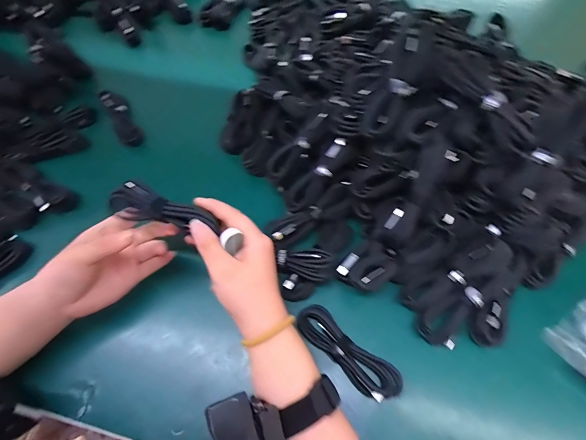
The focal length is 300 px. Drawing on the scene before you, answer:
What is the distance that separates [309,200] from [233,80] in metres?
0.453

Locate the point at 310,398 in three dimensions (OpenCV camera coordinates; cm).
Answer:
(1.3, 13.6, 22.9)

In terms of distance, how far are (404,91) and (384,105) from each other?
2.4 centimetres

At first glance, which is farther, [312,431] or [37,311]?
[37,311]

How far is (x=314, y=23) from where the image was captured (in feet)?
1.627

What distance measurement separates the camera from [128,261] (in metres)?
0.304

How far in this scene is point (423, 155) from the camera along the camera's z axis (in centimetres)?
28.2

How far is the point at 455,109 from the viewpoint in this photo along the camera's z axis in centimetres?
29.0

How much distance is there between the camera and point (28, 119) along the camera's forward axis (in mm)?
433

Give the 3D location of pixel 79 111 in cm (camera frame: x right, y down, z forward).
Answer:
(-34.4, -17.4, 48.3)

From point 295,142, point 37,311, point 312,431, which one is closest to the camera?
point 312,431

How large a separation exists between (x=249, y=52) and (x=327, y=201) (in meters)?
0.327

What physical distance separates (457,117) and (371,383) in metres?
0.265

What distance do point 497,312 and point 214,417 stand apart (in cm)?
27.9

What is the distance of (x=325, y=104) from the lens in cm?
33.1

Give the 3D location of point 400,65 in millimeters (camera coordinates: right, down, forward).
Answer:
(105, -151, 294)

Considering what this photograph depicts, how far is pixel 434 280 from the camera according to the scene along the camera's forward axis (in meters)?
0.316

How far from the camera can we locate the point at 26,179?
0.400 meters

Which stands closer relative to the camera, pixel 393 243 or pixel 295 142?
pixel 393 243

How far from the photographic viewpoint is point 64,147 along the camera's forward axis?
0.435 metres

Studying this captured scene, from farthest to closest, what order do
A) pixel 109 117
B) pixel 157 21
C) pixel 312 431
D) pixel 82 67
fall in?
pixel 157 21
pixel 82 67
pixel 109 117
pixel 312 431

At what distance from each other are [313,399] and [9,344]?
10.84 inches

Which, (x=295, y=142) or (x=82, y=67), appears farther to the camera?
(x=82, y=67)
